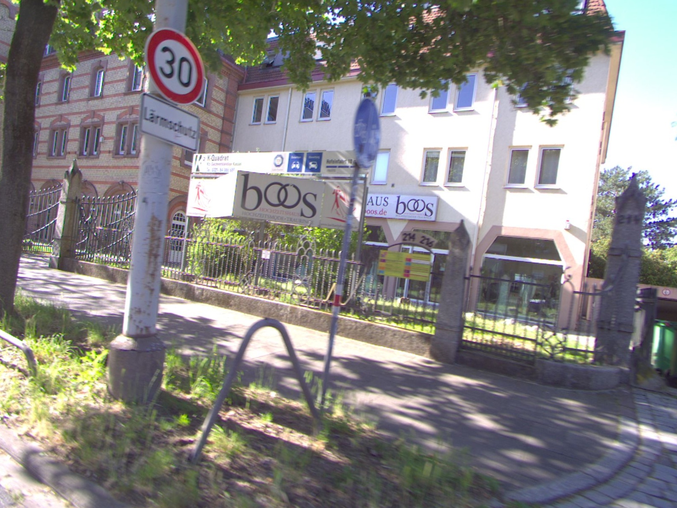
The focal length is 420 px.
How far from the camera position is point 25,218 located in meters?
5.33

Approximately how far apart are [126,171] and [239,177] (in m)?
14.5

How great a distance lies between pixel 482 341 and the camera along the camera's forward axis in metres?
6.90

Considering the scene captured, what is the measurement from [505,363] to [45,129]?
29518mm

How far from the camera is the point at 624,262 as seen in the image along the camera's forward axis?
581 centimetres

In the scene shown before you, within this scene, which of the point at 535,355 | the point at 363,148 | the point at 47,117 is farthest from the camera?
the point at 47,117

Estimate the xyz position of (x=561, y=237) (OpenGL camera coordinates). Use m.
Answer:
(8.13, 0.56, -15.30)

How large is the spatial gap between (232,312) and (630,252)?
6.80 m

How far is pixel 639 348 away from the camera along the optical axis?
7282 mm

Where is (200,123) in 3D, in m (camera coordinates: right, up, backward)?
(-1.23, 1.12, -3.74)

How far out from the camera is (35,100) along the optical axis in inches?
213

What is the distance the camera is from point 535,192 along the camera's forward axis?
52.0 ft

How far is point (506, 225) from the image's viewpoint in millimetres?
16287

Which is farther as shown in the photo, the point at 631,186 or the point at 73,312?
the point at 73,312

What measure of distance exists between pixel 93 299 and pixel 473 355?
710 centimetres

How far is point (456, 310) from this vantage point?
20.4 ft

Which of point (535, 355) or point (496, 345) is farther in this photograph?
point (496, 345)

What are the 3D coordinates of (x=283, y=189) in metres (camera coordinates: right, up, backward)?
(-1.24, 1.40, -9.41)

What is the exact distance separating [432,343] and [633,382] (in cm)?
281

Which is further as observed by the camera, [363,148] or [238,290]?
[238,290]

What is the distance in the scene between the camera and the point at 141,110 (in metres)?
3.31

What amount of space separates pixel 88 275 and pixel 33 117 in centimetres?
700

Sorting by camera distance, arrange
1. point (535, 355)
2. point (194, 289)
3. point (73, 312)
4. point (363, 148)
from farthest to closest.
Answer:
1. point (194, 289)
2. point (73, 312)
3. point (535, 355)
4. point (363, 148)
